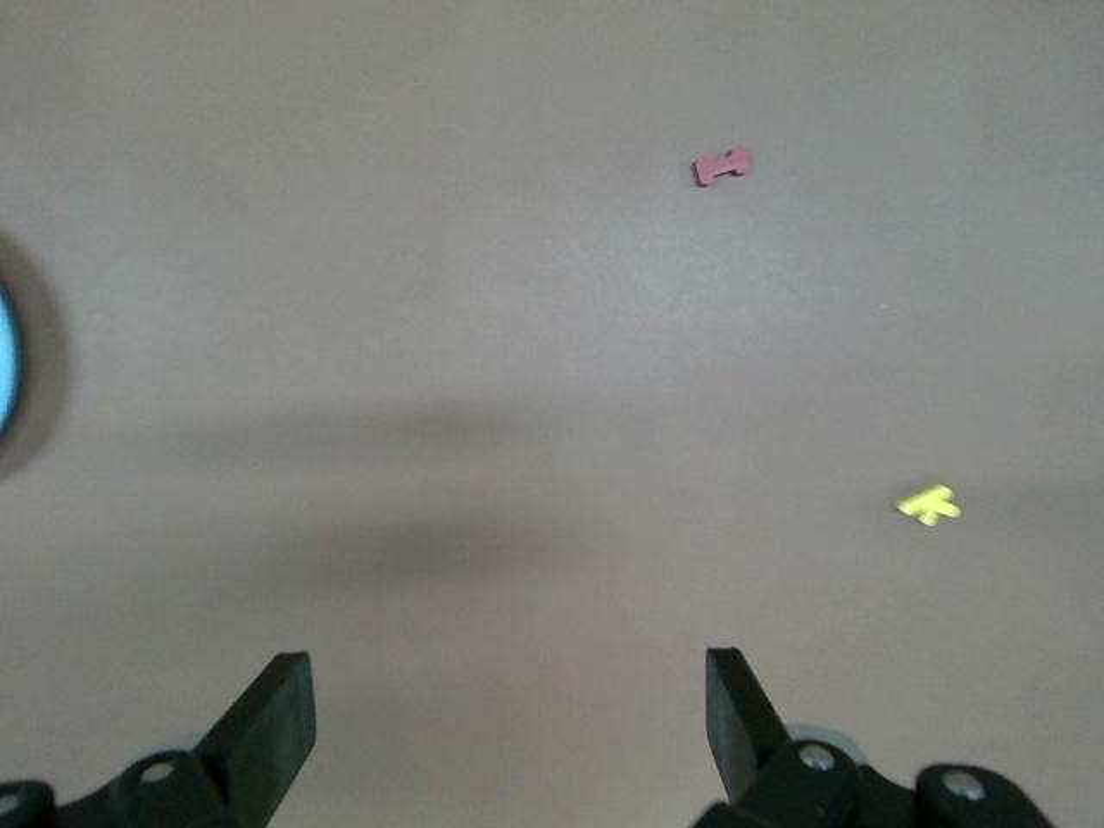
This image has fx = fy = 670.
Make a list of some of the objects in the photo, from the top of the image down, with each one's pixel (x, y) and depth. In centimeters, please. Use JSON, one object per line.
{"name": "pink bone-shaped toy", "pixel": [737, 163], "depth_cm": 41.0}
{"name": "blue round object", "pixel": [9, 333], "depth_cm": 42.3}

